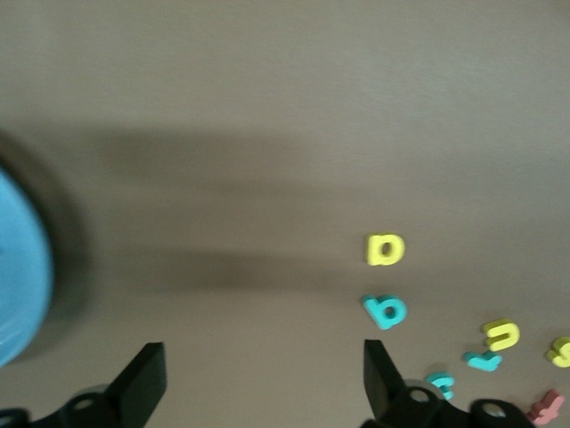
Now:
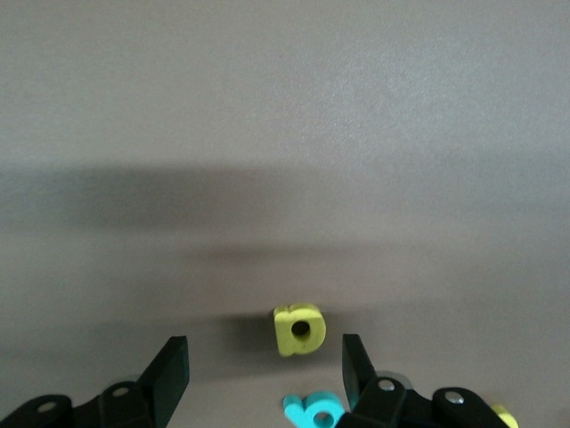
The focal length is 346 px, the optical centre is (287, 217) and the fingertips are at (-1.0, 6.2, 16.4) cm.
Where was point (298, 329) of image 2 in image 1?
[383, 249]
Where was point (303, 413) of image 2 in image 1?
[377, 305]
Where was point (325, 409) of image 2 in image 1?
[392, 305]
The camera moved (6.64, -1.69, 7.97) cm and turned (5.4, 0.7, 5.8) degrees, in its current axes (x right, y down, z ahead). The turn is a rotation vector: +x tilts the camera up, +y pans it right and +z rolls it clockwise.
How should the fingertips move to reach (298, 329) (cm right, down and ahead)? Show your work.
In image 1: (383, 249)
Lens distortion: small
With the camera's turn undone = (383, 249) rotated by (-5.4, -0.7, -5.8) degrees = (384, 272)
Disparity in x = 384 − 298 = 86 px
Pixels from centre = 384 − 287 = 97 px
Depth = (focal length × move right − pixels from centre × move ahead) / disparity = (346 × 6.64 − 97 × 7.97) / 86 = (2297.44 − 773.09) / 86 = 1524.35 / 86 = 17.7 cm
Right of the camera = (x − centre x) × depth / focal length = (298 − 287) × 17.7 / 346 = 0.6 cm
Down from the camera = (y − centre y) × depth / focal length = (329 − 217) × 17.7 / 346 = 5.7 cm
From the fingertips = (right, down, depth) − fingertips = (0.6, 5.7, 17.7) − (-1.0, 6.2, 16.4) = (1.6, -0.5, 1.3) cm
Would closing now pinch that exact spot? maybe
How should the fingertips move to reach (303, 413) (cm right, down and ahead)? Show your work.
In image 1: (377, 305)
Lens distortion: small
With the camera's turn undone = (377, 305) rotated by (-5.4, -0.7, -5.8) degrees = (385, 331)
Disparity in x = 385 − 303 = 82 px
Pixels from centre = 385 − 287 = 98 px
Depth = (focal length × move right − pixels from centre × move ahead) / disparity = (346 × 6.64 − 98 × 7.97) / 82 = (2297.44 − 781.06) / 82 = 1516.38 / 82 = 18.5 cm
Right of the camera = (x − centre x) × depth / focal length = (303 − 287) × 18.5 / 346 = 0.9 cm
Down from the camera = (y − centre y) × depth / focal length = (413 − 217) × 18.5 / 346 = 10.5 cm
From the fingertips = (right, down, depth) − fingertips = (0.9, 10.5, 18.5) − (-1.0, 6.2, 16.4) = (1.9, 4.3, 2.1) cm
Would closing now pinch that exact spot? no
